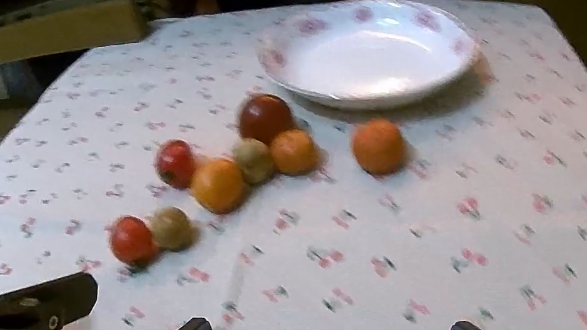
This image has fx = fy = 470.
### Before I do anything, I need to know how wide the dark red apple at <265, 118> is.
0.039m.

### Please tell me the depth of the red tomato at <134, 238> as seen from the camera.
0.261m.

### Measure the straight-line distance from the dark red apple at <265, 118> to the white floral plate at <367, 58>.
0.137m.

